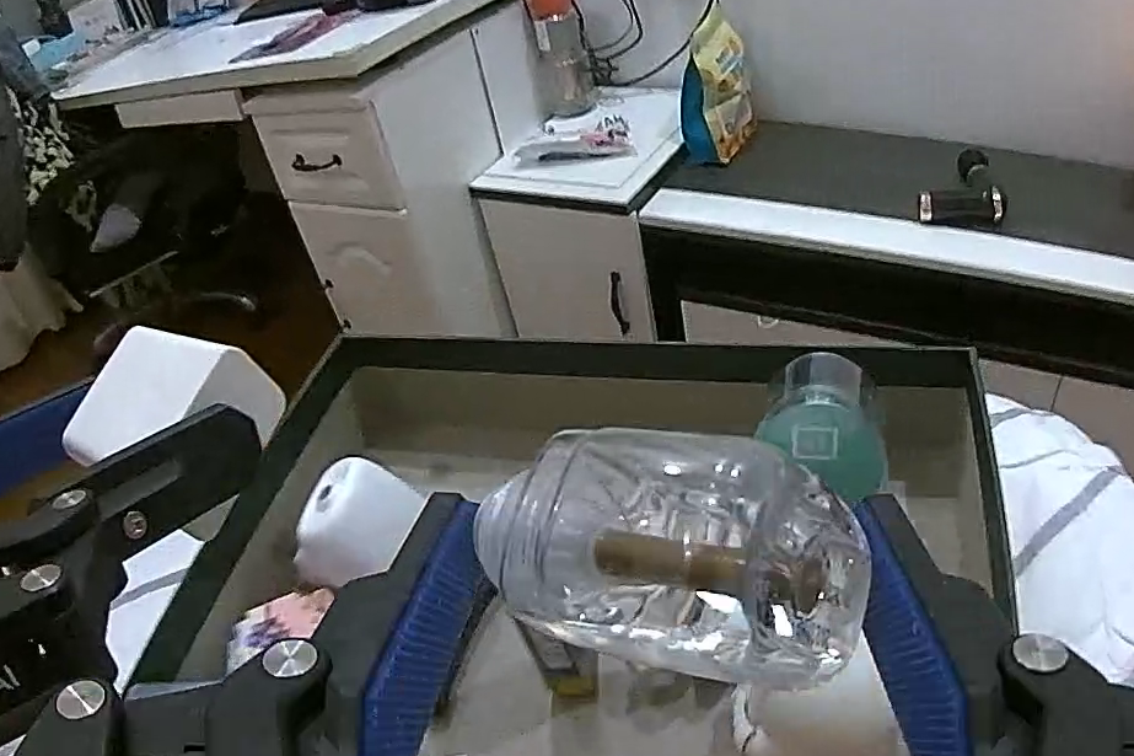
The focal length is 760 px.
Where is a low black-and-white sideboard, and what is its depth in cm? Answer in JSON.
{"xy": [1042, 264], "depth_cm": 89.6}
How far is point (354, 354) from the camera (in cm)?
33.4
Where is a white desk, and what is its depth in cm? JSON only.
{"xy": [278, 53], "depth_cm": 105.3}
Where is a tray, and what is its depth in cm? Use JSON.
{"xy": [974, 462], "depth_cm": 25.8}
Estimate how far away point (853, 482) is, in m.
0.258
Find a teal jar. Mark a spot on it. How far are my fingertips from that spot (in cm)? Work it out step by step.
Where the fingertips would meet: at (663, 530), depth ≈ 12.9 cm
Teal jar: at (812, 439), depth ≈ 25.4 cm
Ahead = object depth − fingertip depth = 25.4 − 12.9 = 12.5 cm
Right of the fingertips ≈ 5.2 cm
Down from the fingertips ≈ 0.4 cm
Total distance = √(ahead² + right² + down²) = √(12.5² + 5.2² + 0.4²) = 13.5 cm
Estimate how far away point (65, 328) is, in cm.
192.1
